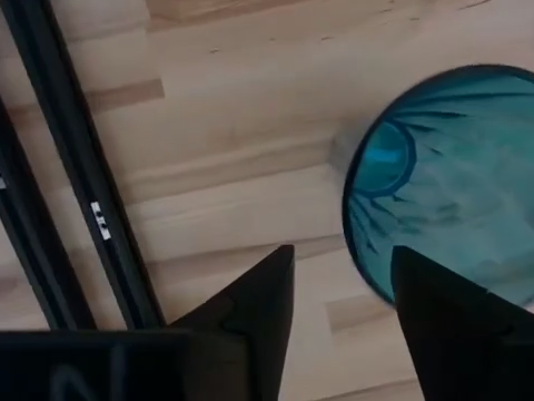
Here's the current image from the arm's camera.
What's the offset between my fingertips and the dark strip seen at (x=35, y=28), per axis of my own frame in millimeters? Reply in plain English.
The dark strip seen at (x=35, y=28) is 187 mm left, 83 mm up and 151 mm forward.
